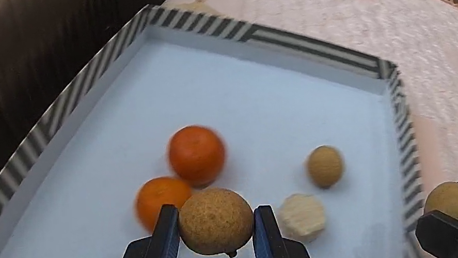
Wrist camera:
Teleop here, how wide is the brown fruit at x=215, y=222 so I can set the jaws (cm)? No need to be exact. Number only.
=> 3
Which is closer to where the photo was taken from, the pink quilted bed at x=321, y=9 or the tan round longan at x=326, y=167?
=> tan round longan
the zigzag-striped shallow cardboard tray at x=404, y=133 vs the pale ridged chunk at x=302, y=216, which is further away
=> zigzag-striped shallow cardboard tray
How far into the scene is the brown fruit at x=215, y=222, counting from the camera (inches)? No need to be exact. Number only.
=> 4
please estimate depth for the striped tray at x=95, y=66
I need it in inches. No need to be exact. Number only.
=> 8
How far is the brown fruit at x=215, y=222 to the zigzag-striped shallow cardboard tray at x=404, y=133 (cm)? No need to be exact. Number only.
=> 16
